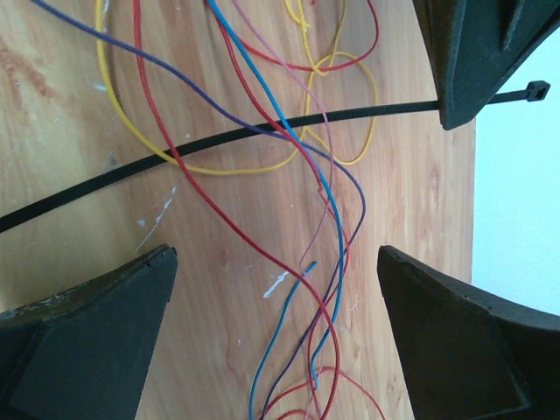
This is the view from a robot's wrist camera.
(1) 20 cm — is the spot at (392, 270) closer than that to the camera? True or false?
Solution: True.
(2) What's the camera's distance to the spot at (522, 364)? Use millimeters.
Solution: 62 mm.
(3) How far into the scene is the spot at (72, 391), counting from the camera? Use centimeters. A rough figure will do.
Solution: 8 cm.
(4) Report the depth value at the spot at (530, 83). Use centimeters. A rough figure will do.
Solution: 15 cm.
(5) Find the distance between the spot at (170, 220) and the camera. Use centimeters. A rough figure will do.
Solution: 15 cm.
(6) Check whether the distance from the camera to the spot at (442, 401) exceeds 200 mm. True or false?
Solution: False.
